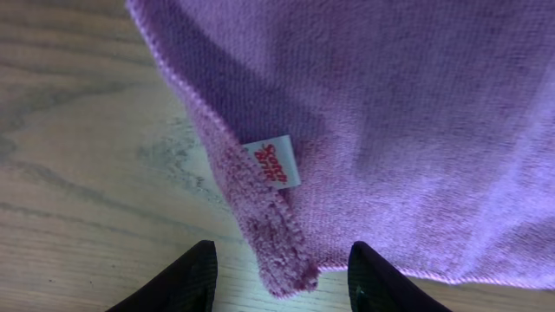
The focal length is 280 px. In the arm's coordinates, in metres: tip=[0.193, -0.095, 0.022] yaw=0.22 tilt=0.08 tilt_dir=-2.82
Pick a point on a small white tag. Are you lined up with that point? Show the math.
Small white tag: at (270, 152)
Spot straight below the gripper: (278, 243)
Offset right in the image ≈ -0.006 m
Offset up in the image ≈ 0.023 m
Image right, in the arm's axes = (cos(yaw), sin(yaw)) = (cos(0.22), sin(0.22)) = (0.976, 0.218)
Image up, in the arm's axes = (-sin(yaw), cos(yaw)) = (-0.218, 0.976)
Move = offset right × image right + offset up × image up = -0.006 × (0.976, 0.218) + 0.023 × (-0.218, 0.976) = (-0.011, 0.021) m
Goal = tip + move = (0.193, -0.095) + (-0.011, 0.021) = (0.182, -0.074) m
Length of the move = √((-0.011)² + 0.021²) = 0.024 m
Lined up (within 0.02 m)? 0.024 ≥ 0.02, so no
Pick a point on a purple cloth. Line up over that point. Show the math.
Purple cloth: at (403, 85)
Spot straight below the gripper: (278, 243)
Offset right in the image ≈ 0.041 m
Offset up in the image ≈ 0.051 m
Image right, in the arm's axes = (cos(yaw), sin(yaw)) = (cos(0.22), sin(0.22)) = (0.976, 0.218)
Image up, in the arm's axes = (-sin(yaw), cos(yaw)) = (-0.218, 0.976)
Move = offset right × image right + offset up × image up = 0.041 × (0.976, 0.218) + 0.051 × (-0.218, 0.976) = (0.029, 0.059) m
Goal = tip + move = (0.193, -0.095) + (0.029, 0.059) = (0.222, -0.036) m
Length of the move = √(0.029² + 0.059²) = 0.066 m
Lined up already (within 0.02 m)? 0.066 ≥ 0.02, so no
